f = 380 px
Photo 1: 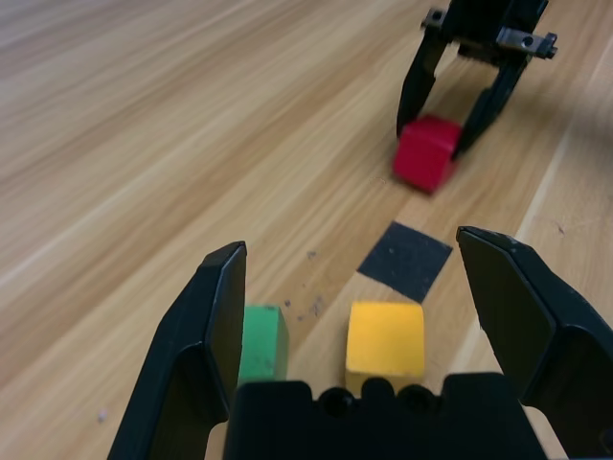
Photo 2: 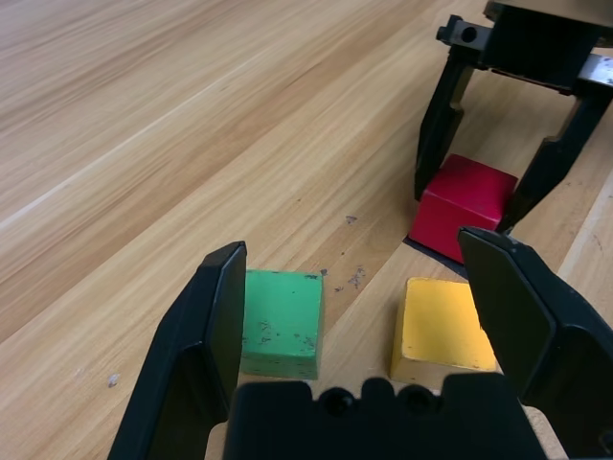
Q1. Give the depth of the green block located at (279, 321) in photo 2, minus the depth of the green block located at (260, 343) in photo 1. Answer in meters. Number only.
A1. -0.029

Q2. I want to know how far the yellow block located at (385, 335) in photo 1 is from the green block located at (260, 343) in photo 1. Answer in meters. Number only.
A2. 0.063

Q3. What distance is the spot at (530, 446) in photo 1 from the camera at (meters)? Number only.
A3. 0.053

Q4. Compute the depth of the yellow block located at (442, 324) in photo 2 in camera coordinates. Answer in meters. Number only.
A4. 0.162

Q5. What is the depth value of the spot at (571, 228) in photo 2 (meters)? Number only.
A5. 0.236

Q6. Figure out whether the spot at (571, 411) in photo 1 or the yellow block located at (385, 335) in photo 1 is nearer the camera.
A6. spot at (571, 411) in photo 1

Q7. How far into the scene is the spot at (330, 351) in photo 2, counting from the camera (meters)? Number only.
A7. 0.196

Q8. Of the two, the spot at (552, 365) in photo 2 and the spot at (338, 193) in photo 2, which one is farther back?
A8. spot at (338, 193) in photo 2

